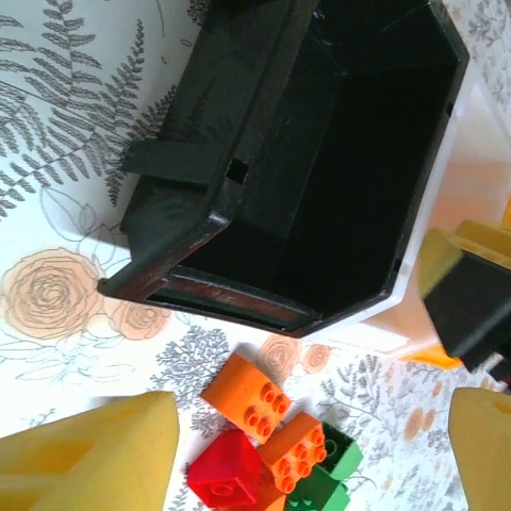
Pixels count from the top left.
Pulling the green brick near 343,458 to centre it in the picture: is the trailing edge its left or right side? Return JSON.
=> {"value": "right"}
Suppose someone rolled the small orange brick near 242,393 directly at the green brick near 343,458. Would it head toward the left or right of the photo? Return JSON.
=> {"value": "right"}
